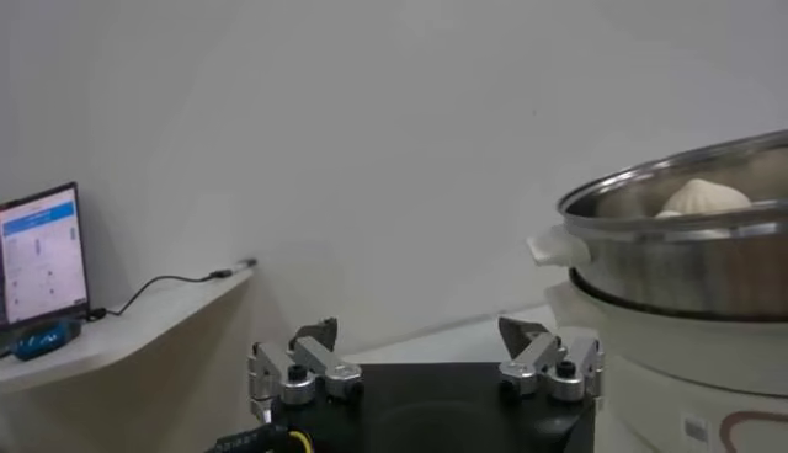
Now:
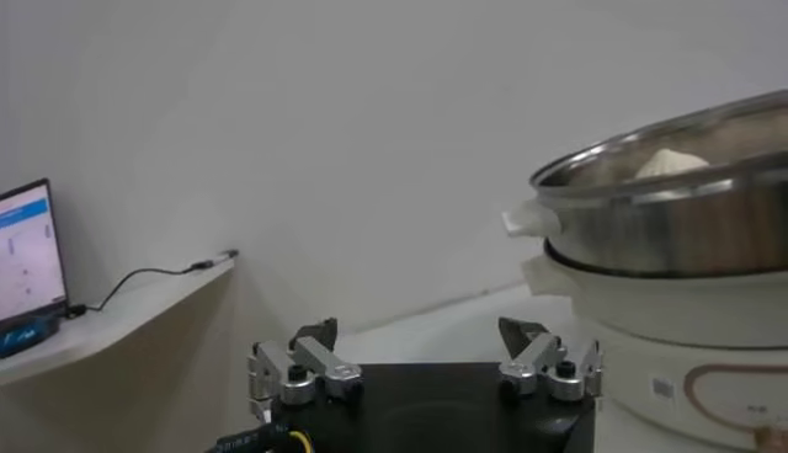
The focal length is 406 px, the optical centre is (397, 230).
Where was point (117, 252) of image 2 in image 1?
[138, 257]
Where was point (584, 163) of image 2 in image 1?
[613, 187]
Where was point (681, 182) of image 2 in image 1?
[718, 222]
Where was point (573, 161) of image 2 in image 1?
[601, 186]
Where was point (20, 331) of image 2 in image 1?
[43, 335]
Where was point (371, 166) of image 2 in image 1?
[391, 182]
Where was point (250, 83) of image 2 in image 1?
[276, 95]
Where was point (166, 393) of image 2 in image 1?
[179, 398]
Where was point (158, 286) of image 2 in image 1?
[177, 293]
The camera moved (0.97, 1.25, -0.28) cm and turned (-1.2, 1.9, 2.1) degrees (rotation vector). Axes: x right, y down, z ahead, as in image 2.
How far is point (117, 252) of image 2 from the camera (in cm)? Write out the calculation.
Match in image 1: (138, 257)
Lens distortion: small
Corrected for the turn = (138, 257) rotated by (1.2, -1.9, -2.1) degrees = (120, 259)
Disparity in y = 259 - 252 = 7 px, too small to triangulate
Depth by eye ≈ 76.2 cm
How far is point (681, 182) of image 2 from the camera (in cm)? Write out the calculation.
Match in image 1: (718, 222)
Lens distortion: small
Corrected for the turn = (718, 222) rotated by (1.2, -1.9, -2.1) degrees = (696, 203)
Disparity in y = 203 - 182 = 21 px
Pixels from centre = 203 - 230 = -27 px
Depth = (focal length × move down - pixels from centre × move ahead) / disparity = (406 × 1.25 - (-27) × (-0.28)) / 21 = (507.5 - 7.56) / 21 = 499.94 / 21 = 23.8 cm
